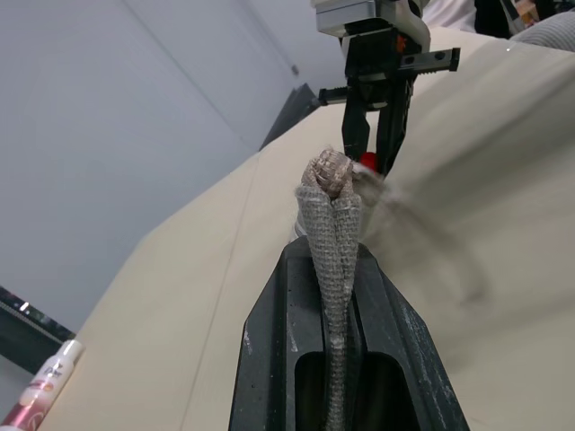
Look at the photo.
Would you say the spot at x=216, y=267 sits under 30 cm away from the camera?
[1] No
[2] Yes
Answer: 1
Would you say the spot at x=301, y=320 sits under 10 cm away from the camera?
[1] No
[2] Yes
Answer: 2
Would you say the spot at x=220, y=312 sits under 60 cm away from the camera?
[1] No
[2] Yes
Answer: 2
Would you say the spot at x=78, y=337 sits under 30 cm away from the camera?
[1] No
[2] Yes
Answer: 1
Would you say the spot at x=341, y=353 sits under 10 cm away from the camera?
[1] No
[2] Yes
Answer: 2
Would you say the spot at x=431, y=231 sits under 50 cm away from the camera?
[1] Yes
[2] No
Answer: 1
